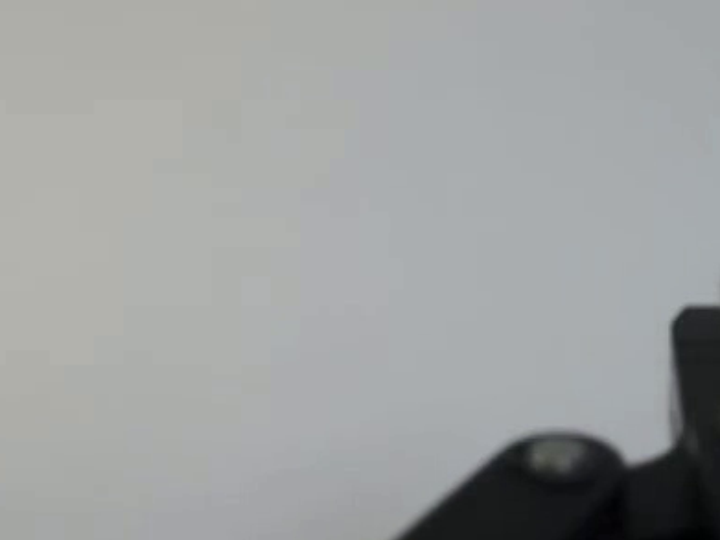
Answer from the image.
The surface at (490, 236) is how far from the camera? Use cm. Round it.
About 64 centimetres.
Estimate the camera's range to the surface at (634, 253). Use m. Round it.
About 0.65 metres.
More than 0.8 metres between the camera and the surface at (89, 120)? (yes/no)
No.
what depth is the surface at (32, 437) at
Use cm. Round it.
About 62 centimetres.
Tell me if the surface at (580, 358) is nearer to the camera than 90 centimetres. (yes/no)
Yes.
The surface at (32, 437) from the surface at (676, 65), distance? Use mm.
About 341 millimetres.
